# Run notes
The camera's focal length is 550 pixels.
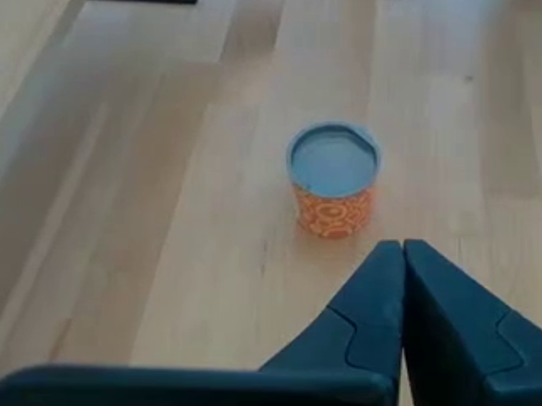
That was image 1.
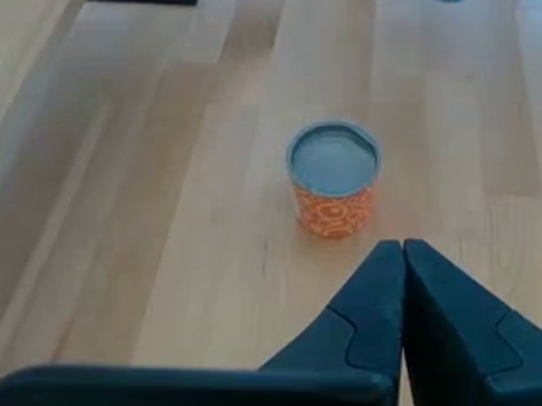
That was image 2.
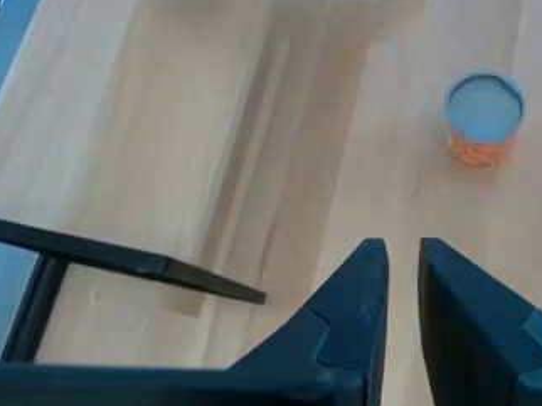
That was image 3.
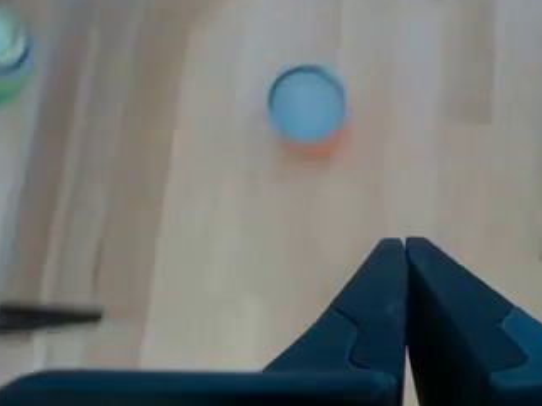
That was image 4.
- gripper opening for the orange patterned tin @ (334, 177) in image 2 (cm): 5.7
